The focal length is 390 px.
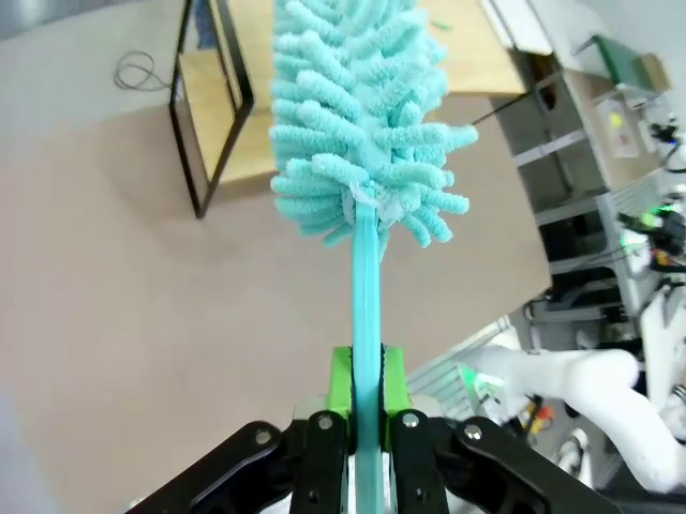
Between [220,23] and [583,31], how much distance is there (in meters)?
2.305

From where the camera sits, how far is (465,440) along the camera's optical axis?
9.4 centimetres

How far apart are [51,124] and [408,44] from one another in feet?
2.099

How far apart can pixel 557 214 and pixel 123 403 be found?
1978mm

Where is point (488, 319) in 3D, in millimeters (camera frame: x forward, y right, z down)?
(823, 323, 127)

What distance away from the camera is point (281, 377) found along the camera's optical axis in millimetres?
610

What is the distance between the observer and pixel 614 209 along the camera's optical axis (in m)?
1.503

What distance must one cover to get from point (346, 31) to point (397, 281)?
2.036 feet

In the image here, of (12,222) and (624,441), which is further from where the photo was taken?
(624,441)

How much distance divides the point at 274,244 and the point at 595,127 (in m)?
1.600

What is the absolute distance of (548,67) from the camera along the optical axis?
2.299 metres

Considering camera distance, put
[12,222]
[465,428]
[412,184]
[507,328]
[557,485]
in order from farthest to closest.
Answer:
[507,328] → [12,222] → [412,184] → [465,428] → [557,485]

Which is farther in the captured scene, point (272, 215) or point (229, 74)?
point (272, 215)

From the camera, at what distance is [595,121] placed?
144.4 centimetres

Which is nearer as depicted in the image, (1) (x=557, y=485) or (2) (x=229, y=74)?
(1) (x=557, y=485)

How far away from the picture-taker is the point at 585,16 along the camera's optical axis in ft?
5.805

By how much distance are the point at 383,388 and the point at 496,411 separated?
38.43 inches

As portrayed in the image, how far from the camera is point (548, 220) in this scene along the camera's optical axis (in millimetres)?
1825

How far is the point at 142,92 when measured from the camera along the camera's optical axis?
56.3 cm

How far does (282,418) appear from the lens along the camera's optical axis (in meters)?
0.601

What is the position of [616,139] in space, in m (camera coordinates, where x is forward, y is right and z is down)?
(1.517, 1.348, -0.611)

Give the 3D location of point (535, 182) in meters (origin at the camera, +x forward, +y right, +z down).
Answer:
(2.325, 1.268, -0.535)

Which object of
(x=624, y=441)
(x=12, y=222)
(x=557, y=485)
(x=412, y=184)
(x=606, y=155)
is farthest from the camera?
(x=606, y=155)
